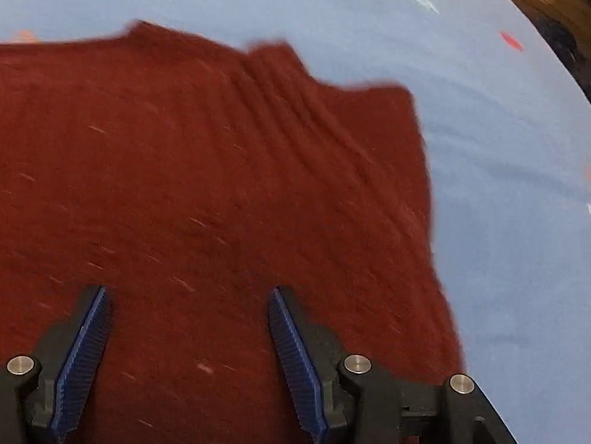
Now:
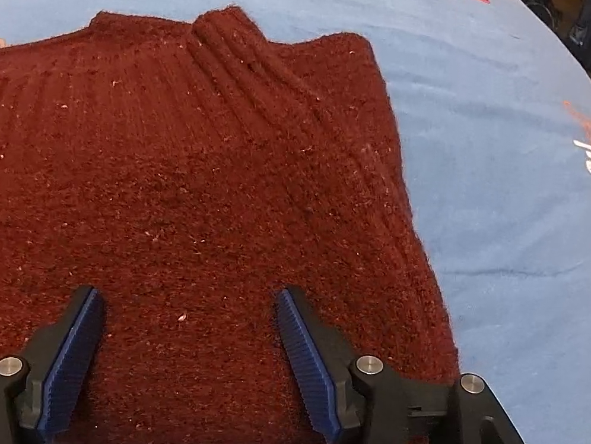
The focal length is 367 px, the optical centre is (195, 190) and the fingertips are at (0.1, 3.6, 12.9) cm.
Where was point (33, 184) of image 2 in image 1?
[63, 210]
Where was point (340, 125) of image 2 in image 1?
[383, 184]
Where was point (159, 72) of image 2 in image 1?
[200, 103]
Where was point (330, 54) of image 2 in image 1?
[374, 104]
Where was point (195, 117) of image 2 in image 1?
[236, 159]
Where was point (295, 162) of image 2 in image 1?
[339, 221]
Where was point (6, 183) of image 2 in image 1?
[34, 204]
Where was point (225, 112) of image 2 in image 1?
[268, 157]
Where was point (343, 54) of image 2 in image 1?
[385, 102]
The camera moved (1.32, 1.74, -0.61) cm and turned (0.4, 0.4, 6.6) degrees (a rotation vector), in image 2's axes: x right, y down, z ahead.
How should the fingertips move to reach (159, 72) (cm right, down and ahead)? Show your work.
Match in image 1: (200, 103)
Lens distortion: too large to triangulate
Depth ≈ 18.2 cm
Right of the camera ≈ -1.9 cm
Down from the camera ≈ -6.1 cm
Offset = (right, down, depth) − fingertips = (-1.9, -6.1, 18.2) − (0.1, 3.6, 12.9) = (-2.0, -9.7, 5.3) cm
Is that point where the fingertips would close? no
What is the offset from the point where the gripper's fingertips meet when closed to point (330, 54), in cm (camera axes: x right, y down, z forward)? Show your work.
Match in image 1: (374, 104)
Lens distortion: large, but it has little effect on this depth
Without the rotation = (374, 104) rotated by (-0.4, -0.4, -6.6) degrees = (360, 87)
Shift in y = 87 − 54 = 33 px
Pixels from centre = 87 − 190 = -103 px
Depth = (focal length × move down − pixels from centre × move ahead) ÷ shift = (367 × 1.74 − (-103) × (-0.61)) ÷ 33 = (638.58 − 62.83) ÷ 33 = 575.75 ÷ 33 = 17.4 cm
Right of the camera ≈ 7.1 cm
Down from the camera ≈ -7.1 cm
Offset = (right, down, depth) − fingertips = (7.1, -7.1, 17.4) − (0.1, 3.6, 12.9) = (7.0, -10.7, 4.5) cm
Is that point where the fingertips would close? no
